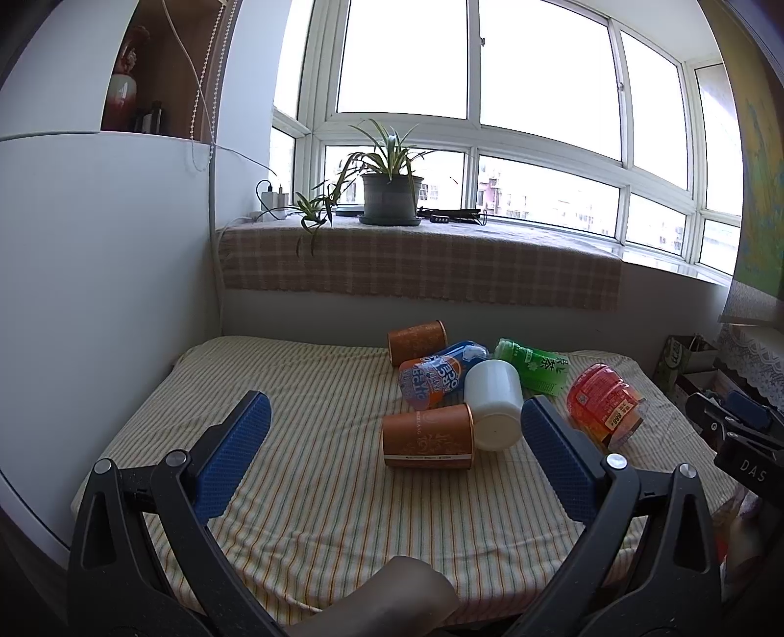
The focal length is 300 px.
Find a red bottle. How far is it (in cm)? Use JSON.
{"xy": [605, 404], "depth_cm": 27.9}
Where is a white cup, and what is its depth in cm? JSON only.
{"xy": [492, 404], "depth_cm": 28.3}
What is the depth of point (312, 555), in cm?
17.6
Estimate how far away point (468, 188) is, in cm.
123.2
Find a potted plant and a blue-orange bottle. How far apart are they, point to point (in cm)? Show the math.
Potted plant: at (389, 196), depth ≈ 62.7 cm
Blue-orange bottle: at (436, 375), depth ≈ 35.3 cm
Difference across the image ≈ 33.1 cm
Depth difference = 62.7 - 35.3 = 27.4 cm
Distance = sqrt(difference across the image^2 + depth difference^2) = sqrt(33.1^2 + 27.4^2) = 43.0 cm
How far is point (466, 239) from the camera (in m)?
0.560
